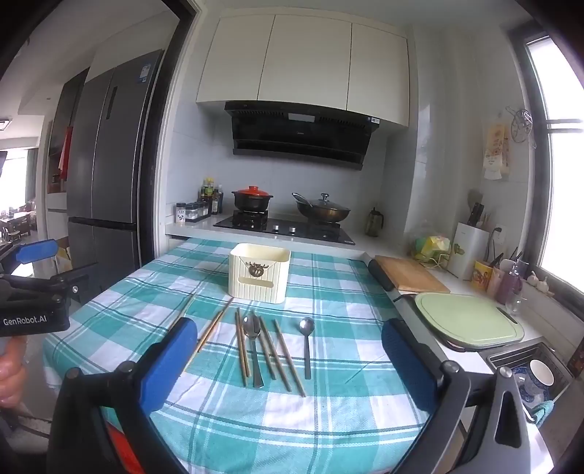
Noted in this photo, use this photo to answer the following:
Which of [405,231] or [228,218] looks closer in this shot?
[405,231]

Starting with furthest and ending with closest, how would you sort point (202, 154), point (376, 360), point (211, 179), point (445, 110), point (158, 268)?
point (211, 179) > point (202, 154) > point (445, 110) > point (158, 268) > point (376, 360)

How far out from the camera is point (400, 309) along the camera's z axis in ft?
1.906

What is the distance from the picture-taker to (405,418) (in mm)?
260

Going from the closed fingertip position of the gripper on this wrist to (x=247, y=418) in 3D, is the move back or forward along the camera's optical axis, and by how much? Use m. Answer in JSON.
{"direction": "forward", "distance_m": 0.132}

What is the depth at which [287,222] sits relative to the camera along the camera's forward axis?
1.462 m

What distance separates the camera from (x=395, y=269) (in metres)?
0.753

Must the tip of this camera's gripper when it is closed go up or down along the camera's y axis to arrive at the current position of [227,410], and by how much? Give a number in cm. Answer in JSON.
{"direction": "down", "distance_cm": 20.2}

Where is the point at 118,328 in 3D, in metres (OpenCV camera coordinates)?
(-0.379, 0.171, 0.373)

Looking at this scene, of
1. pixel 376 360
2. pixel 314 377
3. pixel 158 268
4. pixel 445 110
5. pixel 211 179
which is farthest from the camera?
pixel 211 179

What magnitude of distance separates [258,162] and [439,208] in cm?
121.2

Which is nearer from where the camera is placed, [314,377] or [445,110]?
[314,377]

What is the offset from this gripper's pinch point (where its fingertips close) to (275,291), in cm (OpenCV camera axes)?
(-3.7, 7.0, 46.8)

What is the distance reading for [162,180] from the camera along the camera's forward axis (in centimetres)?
94.2

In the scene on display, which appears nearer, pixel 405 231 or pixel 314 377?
pixel 314 377

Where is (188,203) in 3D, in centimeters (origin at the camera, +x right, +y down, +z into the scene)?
(-58.5, -28.7, 121.0)

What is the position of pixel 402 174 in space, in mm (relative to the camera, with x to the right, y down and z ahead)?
(665, -451, 1128)

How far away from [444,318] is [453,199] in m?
0.740

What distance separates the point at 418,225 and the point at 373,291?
1.889ft

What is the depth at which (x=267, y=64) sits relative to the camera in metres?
0.955

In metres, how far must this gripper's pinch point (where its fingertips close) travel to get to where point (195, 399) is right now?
0.282

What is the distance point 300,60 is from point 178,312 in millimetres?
1375

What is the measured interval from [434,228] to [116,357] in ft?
4.374

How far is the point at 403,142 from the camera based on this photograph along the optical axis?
1.103 meters

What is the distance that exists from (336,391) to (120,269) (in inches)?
52.93

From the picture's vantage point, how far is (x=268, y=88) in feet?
3.300

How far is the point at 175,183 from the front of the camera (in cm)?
108.5
